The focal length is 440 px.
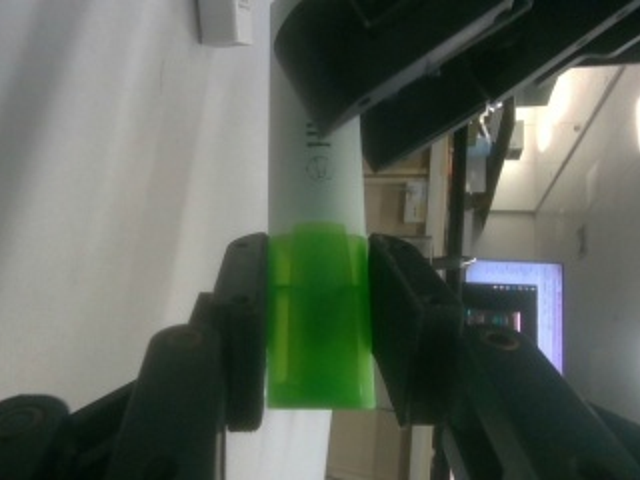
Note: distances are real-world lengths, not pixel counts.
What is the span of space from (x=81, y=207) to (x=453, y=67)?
0.413 feet

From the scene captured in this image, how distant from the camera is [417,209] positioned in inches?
68.97

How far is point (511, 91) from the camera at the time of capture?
5.19 inches

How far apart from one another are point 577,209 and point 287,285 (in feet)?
14.54

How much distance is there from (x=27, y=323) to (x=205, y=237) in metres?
0.10

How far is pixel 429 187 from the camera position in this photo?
5.629 ft

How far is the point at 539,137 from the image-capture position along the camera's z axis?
4.02 m

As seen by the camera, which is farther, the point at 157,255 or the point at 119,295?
the point at 157,255

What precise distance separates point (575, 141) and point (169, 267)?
4.42m

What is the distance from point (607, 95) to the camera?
3.72 meters

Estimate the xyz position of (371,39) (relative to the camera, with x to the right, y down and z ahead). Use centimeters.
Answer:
(0.7, -2.9, 6.4)

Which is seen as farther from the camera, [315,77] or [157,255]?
[157,255]

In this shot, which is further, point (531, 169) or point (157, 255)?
point (531, 169)

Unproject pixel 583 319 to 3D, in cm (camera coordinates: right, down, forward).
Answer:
(213.7, 64.8, 375.5)

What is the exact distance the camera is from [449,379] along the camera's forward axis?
0.07 metres

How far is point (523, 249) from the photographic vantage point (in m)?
4.01

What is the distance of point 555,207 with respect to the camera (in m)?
3.99

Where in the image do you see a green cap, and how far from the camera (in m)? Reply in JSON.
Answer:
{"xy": [319, 309], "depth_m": 0.081}
